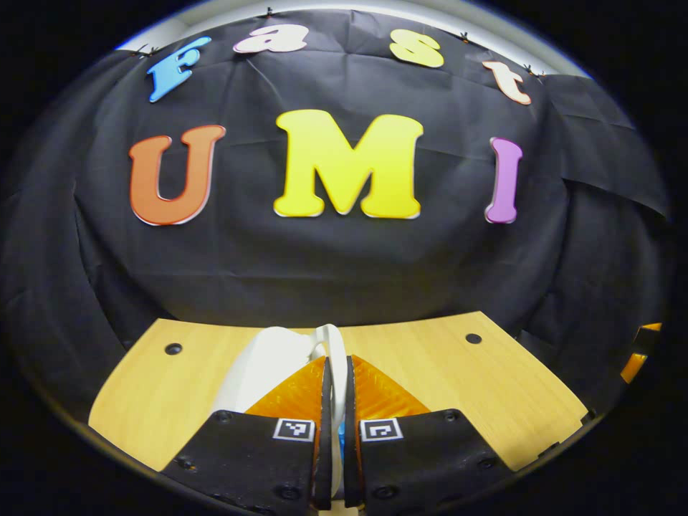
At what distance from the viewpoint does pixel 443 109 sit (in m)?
0.439

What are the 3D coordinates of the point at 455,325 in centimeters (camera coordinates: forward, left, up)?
(61.4, -34.5, -23.6)

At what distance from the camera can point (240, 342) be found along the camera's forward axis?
19.25 inches

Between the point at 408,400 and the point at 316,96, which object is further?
the point at 316,96

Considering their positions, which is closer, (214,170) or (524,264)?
(214,170)

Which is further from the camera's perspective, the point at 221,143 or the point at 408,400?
the point at 221,143

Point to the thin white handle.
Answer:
(336, 344)

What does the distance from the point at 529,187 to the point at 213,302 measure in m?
1.027

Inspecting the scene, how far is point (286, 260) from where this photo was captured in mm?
519

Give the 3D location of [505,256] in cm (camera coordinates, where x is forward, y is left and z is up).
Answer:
(60.1, -52.2, 0.6)

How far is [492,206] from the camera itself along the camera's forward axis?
536 millimetres

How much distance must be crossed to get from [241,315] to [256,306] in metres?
0.058

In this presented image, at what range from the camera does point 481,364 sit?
43.9 cm

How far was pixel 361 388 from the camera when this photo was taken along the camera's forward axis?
0.093 metres

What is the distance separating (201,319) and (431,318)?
0.697 meters

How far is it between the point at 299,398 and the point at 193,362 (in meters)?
0.487

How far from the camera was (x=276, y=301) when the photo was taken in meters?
0.551

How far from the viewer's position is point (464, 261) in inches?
23.36
